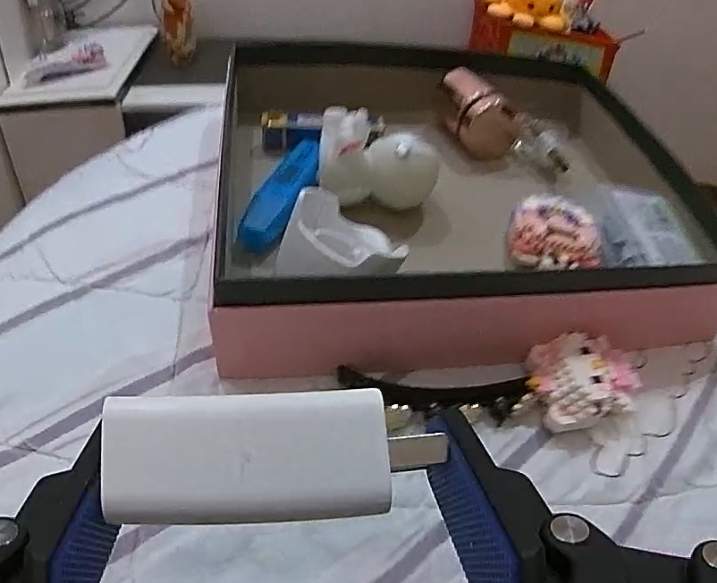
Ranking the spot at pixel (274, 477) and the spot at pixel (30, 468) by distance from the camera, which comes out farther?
The spot at pixel (30, 468)

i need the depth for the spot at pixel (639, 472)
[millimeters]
218mm

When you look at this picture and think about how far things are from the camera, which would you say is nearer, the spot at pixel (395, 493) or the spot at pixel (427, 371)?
The spot at pixel (395, 493)

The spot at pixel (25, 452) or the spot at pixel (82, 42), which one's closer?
The spot at pixel (25, 452)

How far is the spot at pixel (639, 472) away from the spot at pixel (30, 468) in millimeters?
261mm

